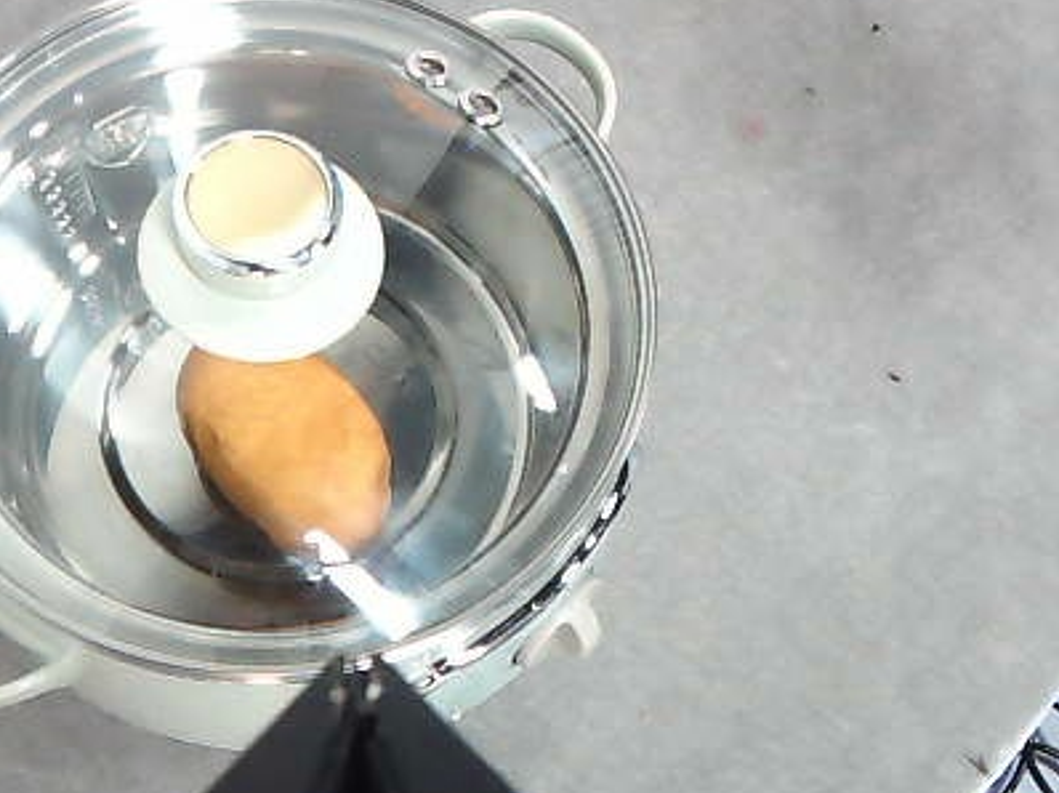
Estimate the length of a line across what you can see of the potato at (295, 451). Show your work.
True span ~ 6.8 cm
Endpoints: (192, 451), (389, 451)
Apparent span = 389 - 192 = 197 px
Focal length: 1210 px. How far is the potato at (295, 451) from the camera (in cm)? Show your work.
Depth = focal length * true span / apparent span = 1210 * 6.8 / 197 = 41.8 cm
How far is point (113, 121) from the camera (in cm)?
41.8
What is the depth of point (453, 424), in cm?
47.5
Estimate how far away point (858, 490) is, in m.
0.507
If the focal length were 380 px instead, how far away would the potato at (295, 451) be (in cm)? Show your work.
Depth = focal length * true span / apparent span = 380 * 6.8 / 197 = 13.1 cm
